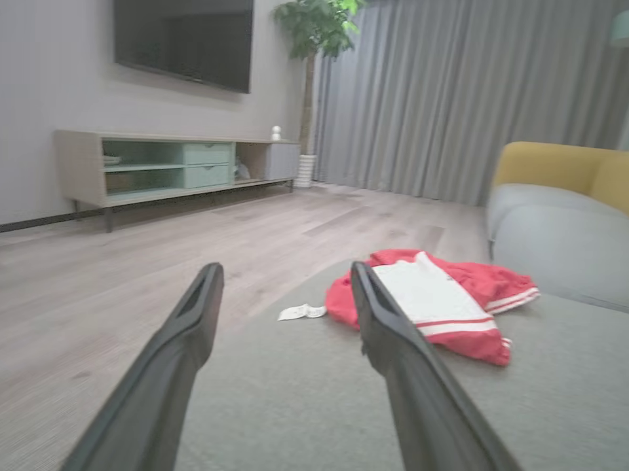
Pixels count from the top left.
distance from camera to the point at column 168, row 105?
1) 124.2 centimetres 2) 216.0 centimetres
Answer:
2
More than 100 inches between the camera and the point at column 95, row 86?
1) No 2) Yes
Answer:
1
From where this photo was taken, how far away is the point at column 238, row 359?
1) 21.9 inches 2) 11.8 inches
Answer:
2
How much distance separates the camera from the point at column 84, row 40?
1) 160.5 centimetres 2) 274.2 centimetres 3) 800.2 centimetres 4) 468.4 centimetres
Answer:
1
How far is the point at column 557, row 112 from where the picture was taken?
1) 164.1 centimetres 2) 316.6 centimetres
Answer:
2
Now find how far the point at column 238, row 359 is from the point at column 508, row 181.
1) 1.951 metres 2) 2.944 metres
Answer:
2
